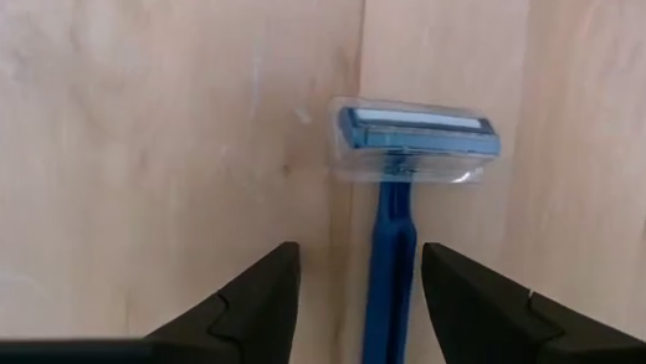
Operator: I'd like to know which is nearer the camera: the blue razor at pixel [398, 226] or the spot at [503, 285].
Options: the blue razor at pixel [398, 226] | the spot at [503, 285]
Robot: the spot at [503, 285]
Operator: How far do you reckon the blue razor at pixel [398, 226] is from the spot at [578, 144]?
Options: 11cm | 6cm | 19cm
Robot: 6cm
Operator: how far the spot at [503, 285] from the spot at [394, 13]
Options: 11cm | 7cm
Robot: 7cm
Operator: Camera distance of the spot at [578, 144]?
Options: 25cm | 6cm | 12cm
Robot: 12cm
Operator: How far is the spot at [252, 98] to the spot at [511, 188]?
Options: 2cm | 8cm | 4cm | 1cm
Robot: 8cm
